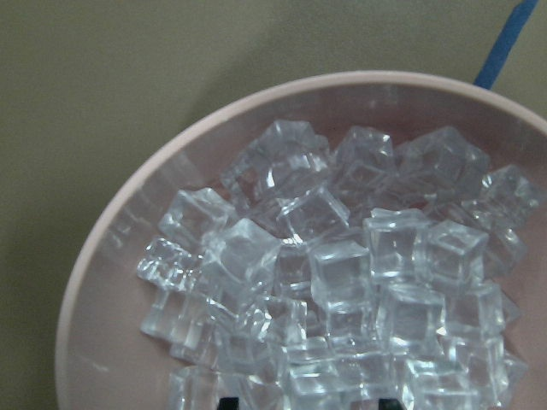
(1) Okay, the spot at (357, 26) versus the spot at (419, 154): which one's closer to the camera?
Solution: The spot at (419, 154).
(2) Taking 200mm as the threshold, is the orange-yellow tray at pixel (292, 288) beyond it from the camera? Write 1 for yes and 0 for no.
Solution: Not in frame.
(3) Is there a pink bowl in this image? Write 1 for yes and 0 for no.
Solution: 1
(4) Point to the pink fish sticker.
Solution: Not in the image.
